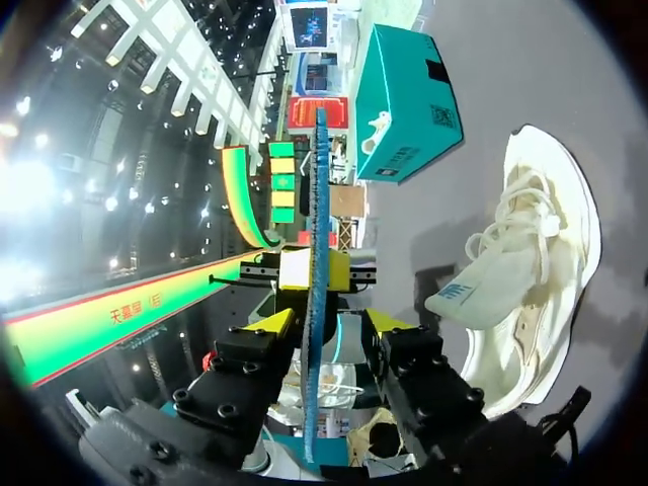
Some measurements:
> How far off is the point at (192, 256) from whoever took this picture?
19.4 feet
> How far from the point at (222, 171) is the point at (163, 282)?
14.3 feet
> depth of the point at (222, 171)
22.5 feet
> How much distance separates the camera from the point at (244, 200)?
23.4 feet
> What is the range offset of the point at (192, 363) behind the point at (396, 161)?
15.7 feet
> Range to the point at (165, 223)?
15.4 feet
